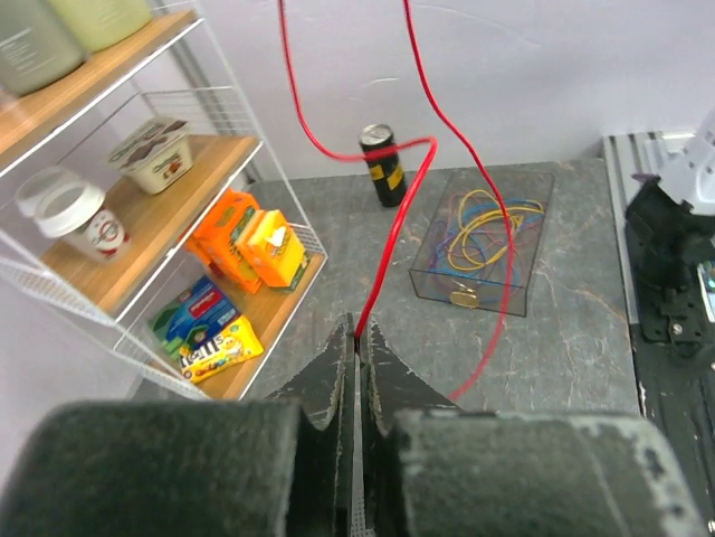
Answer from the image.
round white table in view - Nope
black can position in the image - x=383, y=165
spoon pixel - Not in this picture
